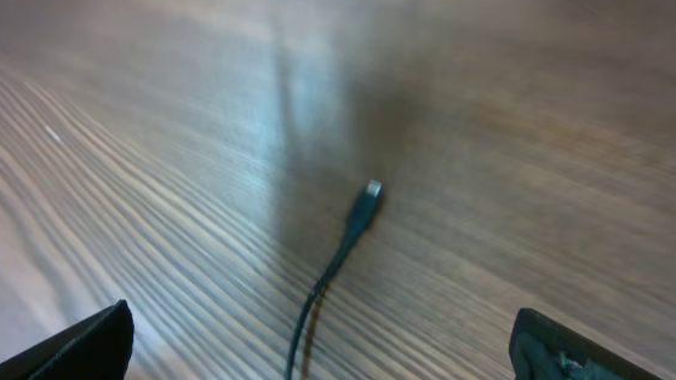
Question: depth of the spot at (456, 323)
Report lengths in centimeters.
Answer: around 19.9 cm

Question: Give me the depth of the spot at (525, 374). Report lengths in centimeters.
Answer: around 9.1 cm

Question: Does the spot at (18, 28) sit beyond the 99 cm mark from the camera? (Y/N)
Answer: N

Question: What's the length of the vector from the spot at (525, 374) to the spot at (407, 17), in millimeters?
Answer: around 240 mm

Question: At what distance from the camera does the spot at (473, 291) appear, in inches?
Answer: around 7.9 in

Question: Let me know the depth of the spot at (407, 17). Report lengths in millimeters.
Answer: around 269 mm

